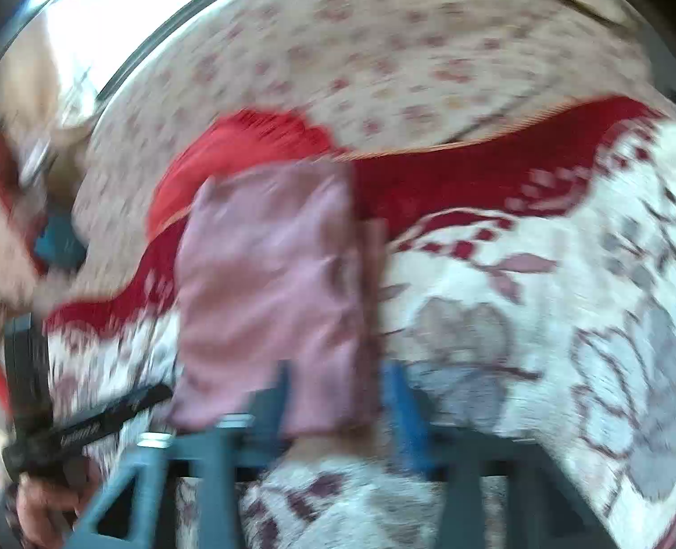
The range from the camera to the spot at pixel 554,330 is 14.7 cm.
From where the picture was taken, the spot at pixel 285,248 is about 23.1 cm away.
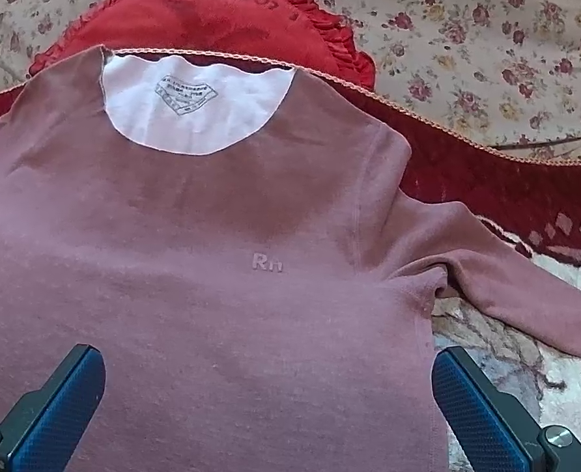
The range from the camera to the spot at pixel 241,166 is 29.2 cm.
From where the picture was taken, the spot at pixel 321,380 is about 19.7 cm away.
